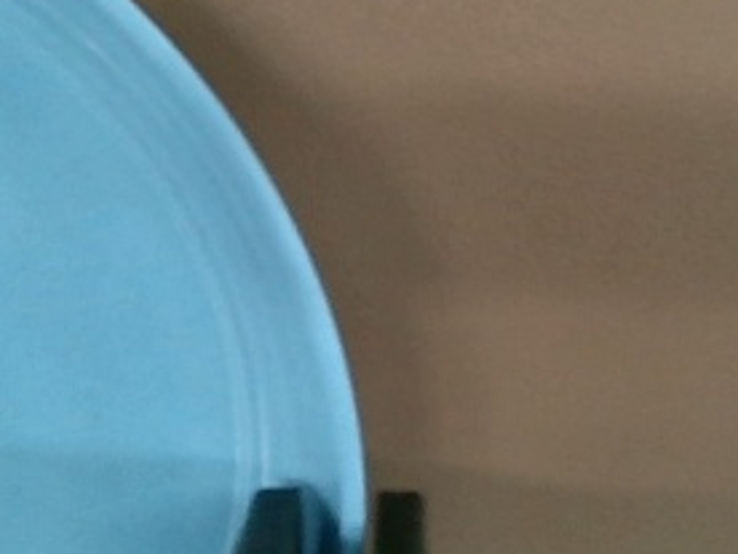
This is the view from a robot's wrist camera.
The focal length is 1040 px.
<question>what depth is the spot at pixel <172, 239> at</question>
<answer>6.3 in</answer>
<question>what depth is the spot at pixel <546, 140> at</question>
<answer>6.2 in</answer>
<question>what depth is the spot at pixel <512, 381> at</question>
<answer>6.6 in</answer>
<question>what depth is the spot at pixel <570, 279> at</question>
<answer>6.4 in</answer>
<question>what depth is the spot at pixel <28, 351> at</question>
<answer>6.6 in</answer>
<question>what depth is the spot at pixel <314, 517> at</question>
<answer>6.3 in</answer>
